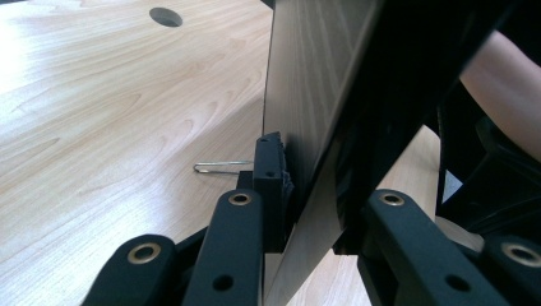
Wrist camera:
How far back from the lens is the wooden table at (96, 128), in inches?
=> About 10.9 in
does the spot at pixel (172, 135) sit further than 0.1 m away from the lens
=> Yes
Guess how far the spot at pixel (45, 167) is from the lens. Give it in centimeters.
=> About 23.6 cm
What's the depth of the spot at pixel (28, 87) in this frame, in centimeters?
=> About 27.2 cm
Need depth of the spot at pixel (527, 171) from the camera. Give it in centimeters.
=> About 39.0 cm
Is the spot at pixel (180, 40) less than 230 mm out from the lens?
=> No
